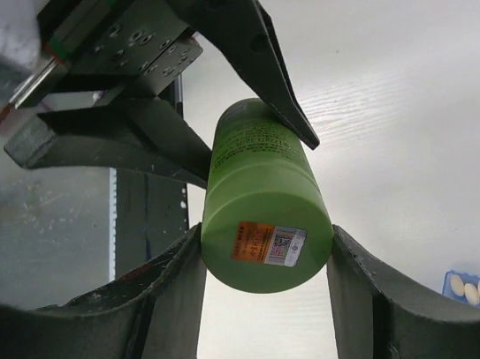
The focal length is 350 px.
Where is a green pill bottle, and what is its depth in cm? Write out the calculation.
Position in the image: (267, 231)
Endpoints: (207, 190), (323, 204)
Apparent span = √((323 - 207)² + (204 - 190)²) = 117 px
True span ≈ 4.4 cm
Distance from the camera = focal length · true span / apparent span = 350 · 4.4 / 117 = 13.2 cm
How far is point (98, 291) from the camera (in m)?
0.080
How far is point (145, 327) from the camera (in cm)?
7.2
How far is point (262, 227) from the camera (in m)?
0.121
